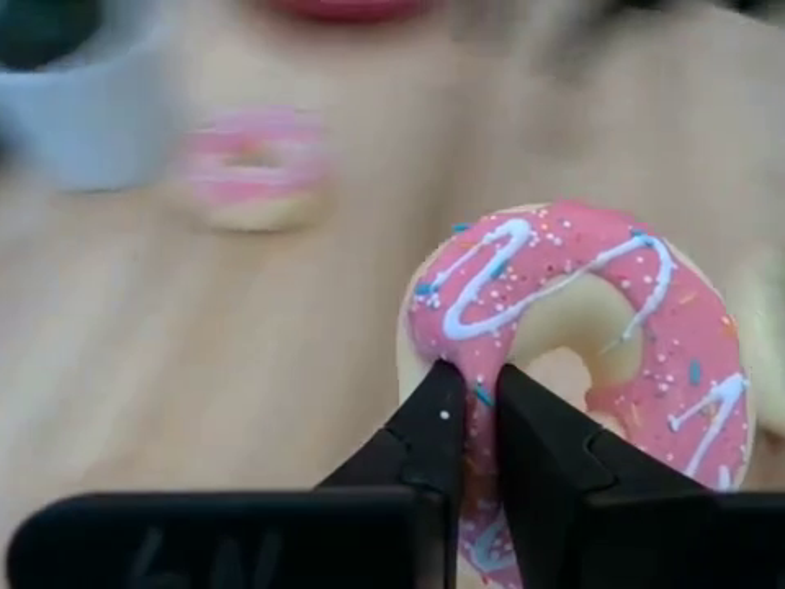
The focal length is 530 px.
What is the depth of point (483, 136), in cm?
34.7
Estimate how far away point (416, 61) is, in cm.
38.3
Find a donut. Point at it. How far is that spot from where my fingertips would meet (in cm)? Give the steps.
Where the fingertips would meet: at (478, 392), depth ~ 11.0 cm
Donut: at (255, 154), depth ~ 29.2 cm
Forward = object depth - fingertip depth = 29.2 - 11.0 = 18.2 cm
Right of the fingertips ~ -10.6 cm
Down from the fingertips ~ -9.9 cm
Total distance = sqrt(forward**2 + right**2 + down**2) = sqrt(18.2**2 + (-10.6)**2 + (-9.9)**2) = 23.3 cm
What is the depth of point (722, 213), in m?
0.324
